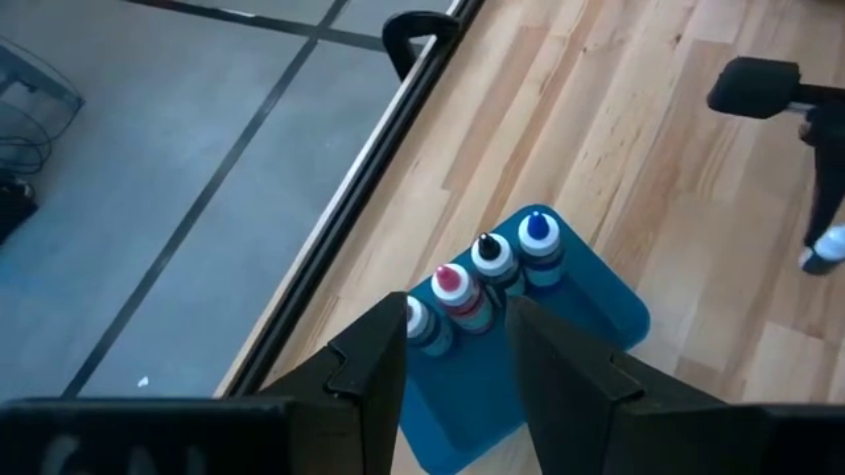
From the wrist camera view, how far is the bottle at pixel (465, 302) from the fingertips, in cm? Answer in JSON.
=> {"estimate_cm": 20.8}
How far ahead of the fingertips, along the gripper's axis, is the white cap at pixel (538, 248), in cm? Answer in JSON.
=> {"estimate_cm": 18.2}
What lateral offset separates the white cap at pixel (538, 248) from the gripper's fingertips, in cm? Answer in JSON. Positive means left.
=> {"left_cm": -6.7}
